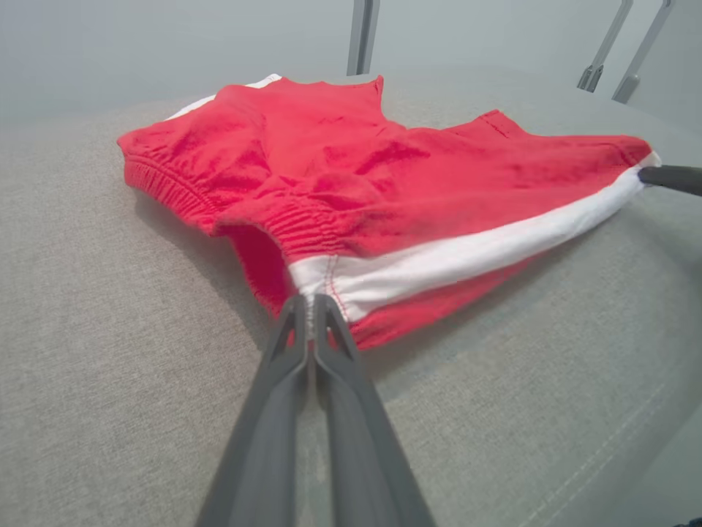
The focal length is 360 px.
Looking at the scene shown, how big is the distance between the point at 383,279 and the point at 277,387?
70mm

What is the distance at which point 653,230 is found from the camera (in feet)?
0.943

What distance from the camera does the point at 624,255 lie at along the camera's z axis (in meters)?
0.259

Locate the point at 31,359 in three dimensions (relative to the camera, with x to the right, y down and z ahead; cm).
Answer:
(-13.3, 4.0, 13.4)

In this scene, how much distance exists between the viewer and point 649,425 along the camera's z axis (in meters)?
0.181

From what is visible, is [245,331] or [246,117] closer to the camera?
[245,331]

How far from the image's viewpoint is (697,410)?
192 millimetres

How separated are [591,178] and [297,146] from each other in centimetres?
22.7

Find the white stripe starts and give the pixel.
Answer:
[308,288]

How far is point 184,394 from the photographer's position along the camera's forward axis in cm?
13.9

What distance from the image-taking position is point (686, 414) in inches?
7.43

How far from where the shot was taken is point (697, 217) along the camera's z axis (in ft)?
1.032

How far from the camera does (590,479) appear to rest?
0.159m

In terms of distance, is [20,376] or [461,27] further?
[461,27]

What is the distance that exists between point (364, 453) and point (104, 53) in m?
0.704

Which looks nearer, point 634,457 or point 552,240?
point 634,457

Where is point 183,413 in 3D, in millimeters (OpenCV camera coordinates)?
(-66, 59, 134)

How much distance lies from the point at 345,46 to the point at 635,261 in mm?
705
